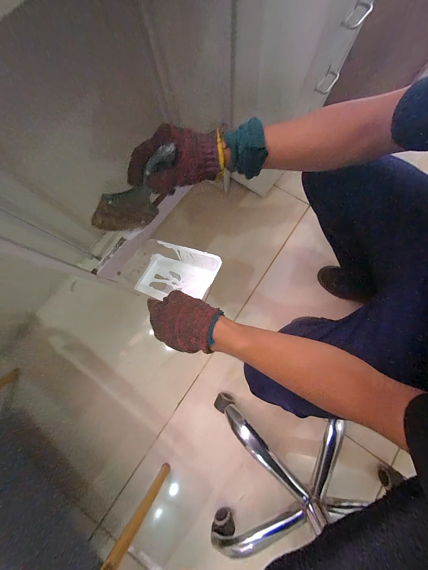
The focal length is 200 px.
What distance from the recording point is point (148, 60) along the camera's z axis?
14.57 inches

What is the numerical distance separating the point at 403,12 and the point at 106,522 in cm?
154.8

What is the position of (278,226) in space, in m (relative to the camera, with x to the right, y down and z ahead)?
(0.244, -0.222, 0.736)

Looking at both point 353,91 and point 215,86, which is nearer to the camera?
point 215,86

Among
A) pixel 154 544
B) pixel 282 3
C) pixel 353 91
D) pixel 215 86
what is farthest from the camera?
pixel 353 91

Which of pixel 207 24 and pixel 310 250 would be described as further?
pixel 310 250

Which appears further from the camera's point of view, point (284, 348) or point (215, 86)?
point (215, 86)

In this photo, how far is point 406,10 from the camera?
481 millimetres

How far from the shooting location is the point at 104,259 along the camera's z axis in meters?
0.423

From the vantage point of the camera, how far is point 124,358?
0.678 metres

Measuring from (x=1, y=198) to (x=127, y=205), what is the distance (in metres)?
0.347

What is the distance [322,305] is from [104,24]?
2.598 feet

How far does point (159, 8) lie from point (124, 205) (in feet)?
0.948

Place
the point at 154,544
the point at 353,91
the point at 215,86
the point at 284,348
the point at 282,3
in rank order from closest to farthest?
the point at 284,348 < the point at 282,3 < the point at 215,86 < the point at 154,544 < the point at 353,91

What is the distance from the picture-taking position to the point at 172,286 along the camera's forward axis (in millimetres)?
396

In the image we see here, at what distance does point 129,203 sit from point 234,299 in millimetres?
431

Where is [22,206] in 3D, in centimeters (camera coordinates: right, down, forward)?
(-46.3, -19.2, 47.7)

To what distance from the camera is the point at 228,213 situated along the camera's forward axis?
2.310 feet

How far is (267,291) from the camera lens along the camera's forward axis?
681 mm

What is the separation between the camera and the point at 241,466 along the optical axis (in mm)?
597

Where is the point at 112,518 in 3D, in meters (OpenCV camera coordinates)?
(-0.284, 0.654, 0.552)

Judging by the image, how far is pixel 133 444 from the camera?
583mm

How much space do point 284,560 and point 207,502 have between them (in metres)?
0.529
